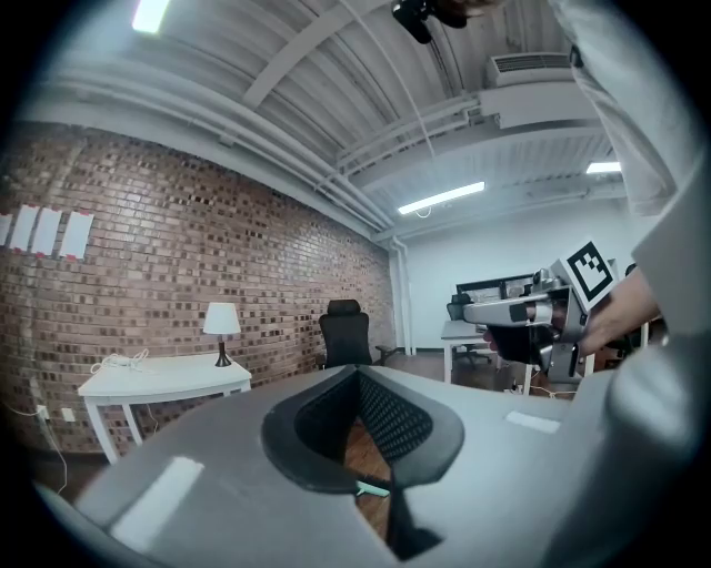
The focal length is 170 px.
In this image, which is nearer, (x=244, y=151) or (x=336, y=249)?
(x=244, y=151)

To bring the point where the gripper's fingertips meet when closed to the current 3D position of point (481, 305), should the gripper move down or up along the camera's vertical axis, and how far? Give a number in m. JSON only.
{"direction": "up", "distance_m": 0.026}

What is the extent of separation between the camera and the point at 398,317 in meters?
3.687

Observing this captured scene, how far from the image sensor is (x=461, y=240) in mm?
3047

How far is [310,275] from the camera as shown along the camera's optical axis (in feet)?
6.250

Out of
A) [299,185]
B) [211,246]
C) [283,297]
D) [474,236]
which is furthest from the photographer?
[474,236]

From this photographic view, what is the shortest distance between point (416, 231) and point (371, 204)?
43.29 inches

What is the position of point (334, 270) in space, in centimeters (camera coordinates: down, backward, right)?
(-17.9, -228.8, -28.1)

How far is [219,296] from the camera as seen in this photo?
1088 millimetres

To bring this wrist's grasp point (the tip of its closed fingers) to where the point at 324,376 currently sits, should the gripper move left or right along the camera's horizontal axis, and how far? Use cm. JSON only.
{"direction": "left", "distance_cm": 2.7}

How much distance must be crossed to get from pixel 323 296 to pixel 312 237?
29.52 inches

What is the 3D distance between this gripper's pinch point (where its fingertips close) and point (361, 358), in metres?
1.673

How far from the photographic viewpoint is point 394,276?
3867mm

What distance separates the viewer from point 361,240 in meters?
3.023

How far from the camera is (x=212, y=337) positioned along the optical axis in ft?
3.263

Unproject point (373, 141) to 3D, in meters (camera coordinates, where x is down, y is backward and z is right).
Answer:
(-1.529, -1.482, 0.198)

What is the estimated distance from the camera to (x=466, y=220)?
2.493 m

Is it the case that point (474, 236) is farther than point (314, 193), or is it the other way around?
point (474, 236)

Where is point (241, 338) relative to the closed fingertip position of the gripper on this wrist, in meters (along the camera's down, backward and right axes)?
(0.403, -1.068, -0.935)

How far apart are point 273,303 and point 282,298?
0.109m

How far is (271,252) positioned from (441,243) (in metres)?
3.194

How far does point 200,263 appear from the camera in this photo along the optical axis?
39.00 inches

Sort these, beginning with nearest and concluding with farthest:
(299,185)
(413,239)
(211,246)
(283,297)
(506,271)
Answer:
(211,246) < (283,297) < (299,185) < (506,271) < (413,239)

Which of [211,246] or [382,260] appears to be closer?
[211,246]

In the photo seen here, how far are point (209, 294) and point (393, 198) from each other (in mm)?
3109

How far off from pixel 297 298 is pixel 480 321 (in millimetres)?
1716

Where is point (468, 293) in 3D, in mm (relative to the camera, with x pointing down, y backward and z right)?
(209, -3004, 2271)
